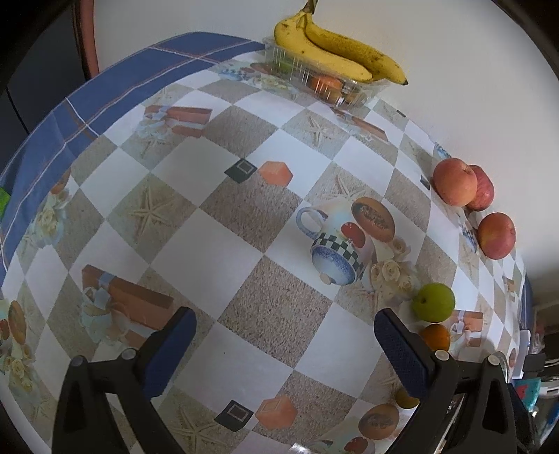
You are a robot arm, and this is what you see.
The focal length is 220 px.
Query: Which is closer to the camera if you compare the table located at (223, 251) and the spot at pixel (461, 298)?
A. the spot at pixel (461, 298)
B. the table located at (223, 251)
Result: B
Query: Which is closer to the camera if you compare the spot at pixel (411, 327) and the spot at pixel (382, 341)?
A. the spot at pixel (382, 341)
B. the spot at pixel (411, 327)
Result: A
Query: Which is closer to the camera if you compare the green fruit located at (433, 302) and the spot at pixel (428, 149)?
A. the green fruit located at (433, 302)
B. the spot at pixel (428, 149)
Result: A
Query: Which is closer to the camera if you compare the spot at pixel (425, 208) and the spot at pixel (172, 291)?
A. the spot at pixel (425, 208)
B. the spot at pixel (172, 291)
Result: B
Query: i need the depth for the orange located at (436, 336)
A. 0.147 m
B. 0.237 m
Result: A
